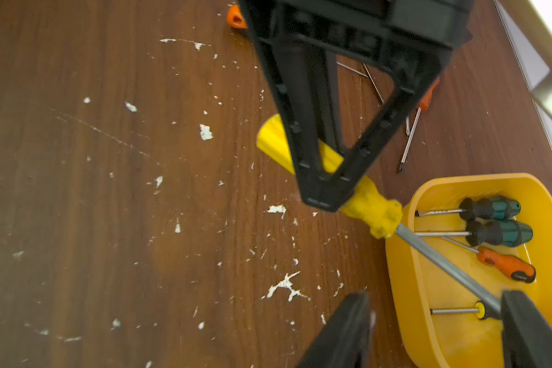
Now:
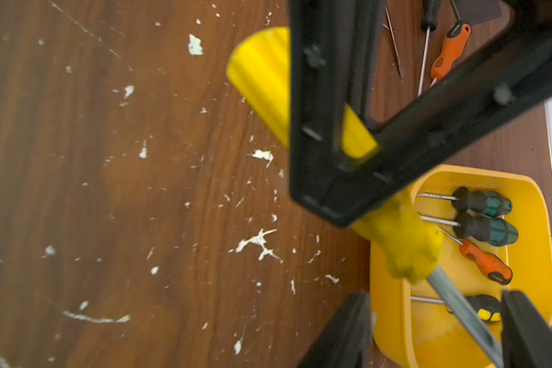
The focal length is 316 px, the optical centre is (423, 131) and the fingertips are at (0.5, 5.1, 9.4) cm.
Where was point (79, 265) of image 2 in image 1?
[140, 331]
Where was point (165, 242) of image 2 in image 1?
[206, 300]
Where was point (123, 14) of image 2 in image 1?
[146, 122]
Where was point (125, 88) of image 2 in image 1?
[156, 179]
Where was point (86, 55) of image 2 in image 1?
[122, 160]
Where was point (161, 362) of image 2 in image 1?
out of view
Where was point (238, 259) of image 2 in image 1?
[270, 304]
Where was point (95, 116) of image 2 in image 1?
[136, 206]
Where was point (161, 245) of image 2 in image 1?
[203, 303]
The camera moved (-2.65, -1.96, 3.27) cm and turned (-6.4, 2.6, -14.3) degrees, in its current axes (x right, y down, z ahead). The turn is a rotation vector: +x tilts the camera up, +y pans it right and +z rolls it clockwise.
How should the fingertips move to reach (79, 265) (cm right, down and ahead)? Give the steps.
In image 1: (140, 331)
Lens distortion: small, but non-square pixels can throw off triangulation
Depth ≈ 16.9 cm
Right of the camera ≈ -18.5 cm
Down from the camera ≈ 6.7 cm
Offset = (right, down, depth) - fingertips = (-18.5, 6.7, 16.9) - (0.5, 5.1, 9.4) = (-19.0, 1.6, 7.5) cm
Between the fingers? no
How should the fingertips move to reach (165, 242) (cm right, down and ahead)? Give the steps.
In image 1: (206, 300)
Lens distortion: small, but non-square pixels can throw off triangulation
Depth ≈ 19.6 cm
Right of the camera ≈ -16.2 cm
Down from the camera ≈ 6.4 cm
Offset = (right, down, depth) - fingertips = (-16.2, 6.4, 19.6) - (0.5, 5.1, 9.4) = (-16.7, 1.3, 10.2) cm
Between the fingers? no
